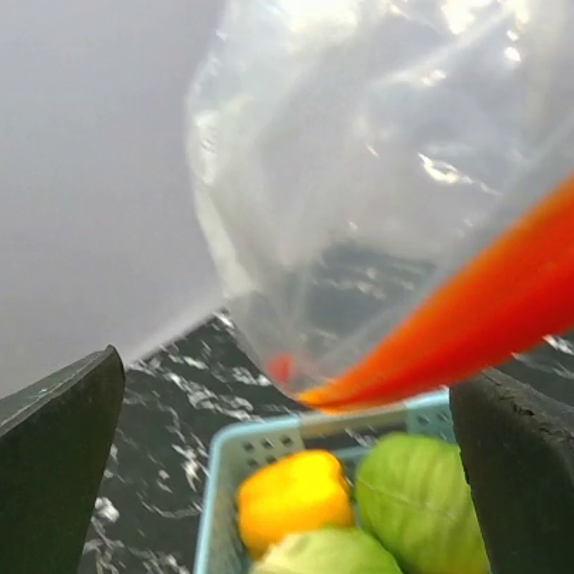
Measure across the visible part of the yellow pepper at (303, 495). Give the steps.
True span ≈ 7.8 cm
Opposite edges: (238, 518), (345, 482)
Apparent span = sqrt((345 - 238)^2 + (518 - 482)^2) = 113 px
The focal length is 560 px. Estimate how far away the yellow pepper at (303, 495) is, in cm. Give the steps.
Depth = focal length * true span / apparent span = 560 * 7.8 / 113 = 38.7 cm
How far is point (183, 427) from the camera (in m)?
0.563
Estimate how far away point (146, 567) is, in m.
0.422
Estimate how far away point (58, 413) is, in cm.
11.1
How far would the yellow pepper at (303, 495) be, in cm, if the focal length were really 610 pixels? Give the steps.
Depth = focal length * true span / apparent span = 610 * 7.8 / 113 = 42.1 cm
